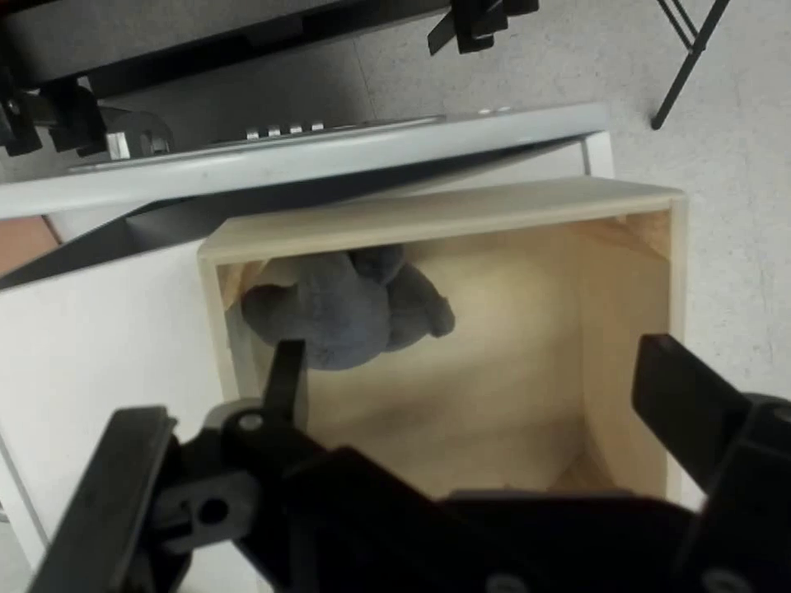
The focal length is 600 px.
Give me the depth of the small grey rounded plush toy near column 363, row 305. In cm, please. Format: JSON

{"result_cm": 17.5}

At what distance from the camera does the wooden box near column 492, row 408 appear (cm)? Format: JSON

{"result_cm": 23.7}

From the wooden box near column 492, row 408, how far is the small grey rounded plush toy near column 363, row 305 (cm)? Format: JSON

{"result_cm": 9.0}

